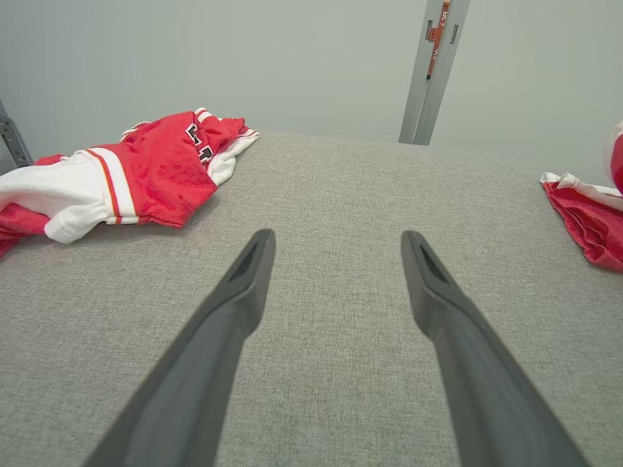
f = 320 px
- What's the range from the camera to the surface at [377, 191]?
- 12.3 in
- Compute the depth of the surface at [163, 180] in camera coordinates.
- 10.1 in
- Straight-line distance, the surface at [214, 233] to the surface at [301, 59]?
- 21.3 in
